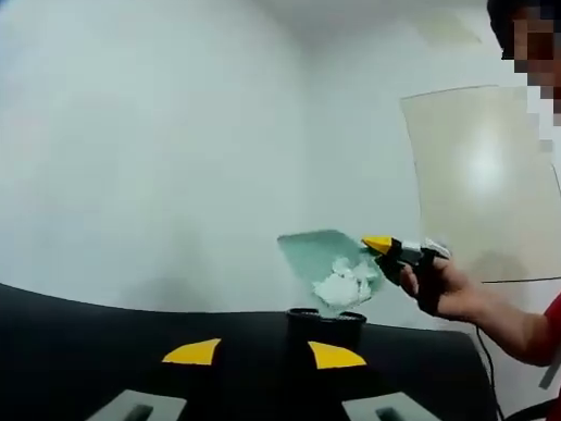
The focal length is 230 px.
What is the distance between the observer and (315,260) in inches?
13.43

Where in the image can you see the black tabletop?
[30, 339]

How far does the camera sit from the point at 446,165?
0.64 metres

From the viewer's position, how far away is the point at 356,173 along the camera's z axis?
88.5 centimetres

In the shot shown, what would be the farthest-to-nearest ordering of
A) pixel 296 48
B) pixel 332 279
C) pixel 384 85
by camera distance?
pixel 296 48 > pixel 384 85 > pixel 332 279

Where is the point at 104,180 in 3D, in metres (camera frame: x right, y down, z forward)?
(-0.438, -0.092, 0.454)

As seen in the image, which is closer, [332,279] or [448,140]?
[332,279]

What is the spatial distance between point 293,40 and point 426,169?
1.12m

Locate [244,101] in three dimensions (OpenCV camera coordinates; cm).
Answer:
(-13.5, -43.3, 83.0)

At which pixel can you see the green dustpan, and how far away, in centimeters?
[320,261], 34.1 centimeters

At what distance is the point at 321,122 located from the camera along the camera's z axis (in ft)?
3.58

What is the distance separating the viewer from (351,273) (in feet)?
1.09

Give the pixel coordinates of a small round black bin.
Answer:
(324, 320)

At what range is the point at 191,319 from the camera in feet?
1.62

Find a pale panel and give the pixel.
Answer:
(486,175)

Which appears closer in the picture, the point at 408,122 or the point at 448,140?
the point at 448,140

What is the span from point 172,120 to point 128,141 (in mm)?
156

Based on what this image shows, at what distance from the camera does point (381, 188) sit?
31.34 inches

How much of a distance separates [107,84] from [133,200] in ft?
1.21

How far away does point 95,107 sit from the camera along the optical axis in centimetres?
42.4

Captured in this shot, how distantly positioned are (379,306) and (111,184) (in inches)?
34.49
